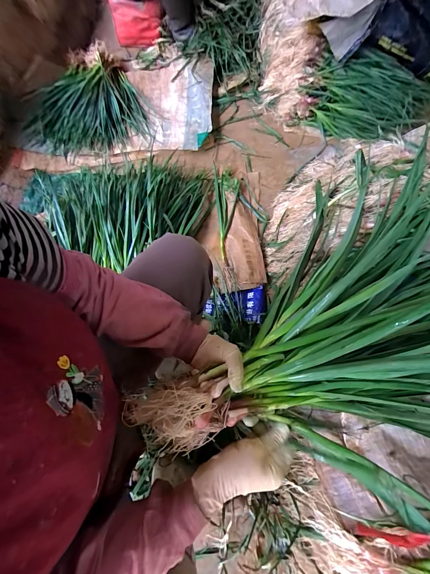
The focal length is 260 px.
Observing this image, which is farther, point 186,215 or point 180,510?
point 186,215

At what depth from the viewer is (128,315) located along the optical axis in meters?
0.381

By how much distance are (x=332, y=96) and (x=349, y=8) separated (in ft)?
0.809

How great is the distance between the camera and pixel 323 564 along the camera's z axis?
0.408 m

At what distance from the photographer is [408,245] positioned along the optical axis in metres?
0.439

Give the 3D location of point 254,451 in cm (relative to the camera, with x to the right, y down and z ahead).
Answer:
(4.9, 20.4, 32.3)

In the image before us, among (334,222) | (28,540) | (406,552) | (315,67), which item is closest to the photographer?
(28,540)

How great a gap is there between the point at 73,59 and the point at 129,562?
1714 millimetres

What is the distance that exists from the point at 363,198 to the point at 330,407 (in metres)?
0.350

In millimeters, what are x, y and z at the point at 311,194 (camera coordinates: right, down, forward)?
(287, -276, 775)

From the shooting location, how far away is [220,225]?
0.937 m

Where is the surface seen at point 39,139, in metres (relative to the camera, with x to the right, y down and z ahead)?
(-0.705, -0.591, 1.044)

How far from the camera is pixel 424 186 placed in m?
0.435

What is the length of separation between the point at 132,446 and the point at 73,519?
18.1cm

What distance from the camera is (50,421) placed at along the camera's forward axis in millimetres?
178

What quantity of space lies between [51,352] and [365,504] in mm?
489

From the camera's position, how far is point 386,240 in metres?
0.458

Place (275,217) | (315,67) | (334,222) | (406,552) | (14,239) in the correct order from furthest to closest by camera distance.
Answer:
(315,67), (275,217), (334,222), (406,552), (14,239)

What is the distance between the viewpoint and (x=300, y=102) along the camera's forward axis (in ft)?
3.452

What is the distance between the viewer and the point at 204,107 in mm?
1127

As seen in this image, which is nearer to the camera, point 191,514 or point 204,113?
point 191,514

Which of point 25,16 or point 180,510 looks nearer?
point 180,510

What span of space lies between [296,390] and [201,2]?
1422 millimetres
